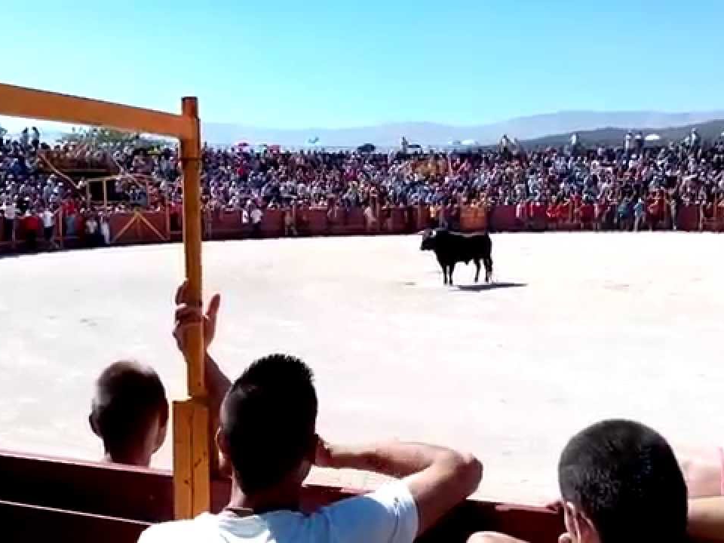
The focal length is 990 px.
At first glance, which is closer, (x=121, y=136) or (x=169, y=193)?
(x=169, y=193)

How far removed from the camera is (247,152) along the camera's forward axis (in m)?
46.1

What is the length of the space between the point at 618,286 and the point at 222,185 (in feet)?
86.1

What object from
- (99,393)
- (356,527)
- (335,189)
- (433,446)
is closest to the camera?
(356,527)

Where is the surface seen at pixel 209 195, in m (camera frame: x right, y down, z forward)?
(-5.83, -2.89, 37.41)

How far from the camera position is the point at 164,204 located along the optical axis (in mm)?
33035

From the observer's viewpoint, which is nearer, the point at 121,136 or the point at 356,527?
the point at 356,527

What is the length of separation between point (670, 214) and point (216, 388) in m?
33.3

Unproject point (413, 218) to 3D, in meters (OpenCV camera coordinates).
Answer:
(1.85, -1.91, 35.46)

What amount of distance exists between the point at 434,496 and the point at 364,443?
312 mm

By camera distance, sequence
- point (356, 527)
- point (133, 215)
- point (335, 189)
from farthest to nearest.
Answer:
1. point (335, 189)
2. point (133, 215)
3. point (356, 527)

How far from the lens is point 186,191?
2.42 m

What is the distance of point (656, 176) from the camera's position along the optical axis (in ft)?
132

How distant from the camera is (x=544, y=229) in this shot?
115 ft

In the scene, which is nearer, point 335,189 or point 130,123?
point 130,123

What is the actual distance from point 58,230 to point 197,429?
27596mm

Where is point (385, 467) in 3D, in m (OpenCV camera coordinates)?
(0.05, 0.44, 2.22)

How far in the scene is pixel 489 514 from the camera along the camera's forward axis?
6.75 ft

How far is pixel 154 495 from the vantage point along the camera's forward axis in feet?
7.62

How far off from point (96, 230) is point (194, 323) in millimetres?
27845

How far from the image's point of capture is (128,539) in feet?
7.31

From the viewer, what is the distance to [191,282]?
7.90 feet

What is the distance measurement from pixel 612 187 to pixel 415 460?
3733 centimetres
